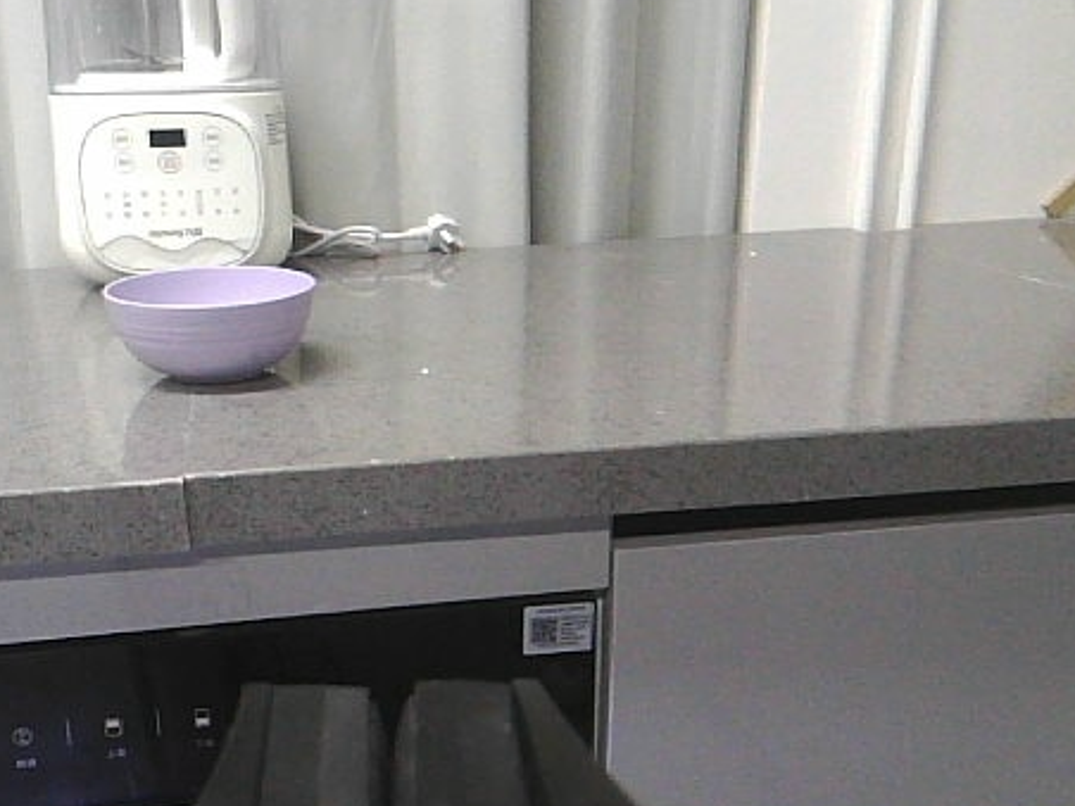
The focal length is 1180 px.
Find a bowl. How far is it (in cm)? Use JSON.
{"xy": [208, 326], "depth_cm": 69.4}
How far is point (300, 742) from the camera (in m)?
0.102
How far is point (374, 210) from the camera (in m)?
1.202
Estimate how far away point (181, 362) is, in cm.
71.4
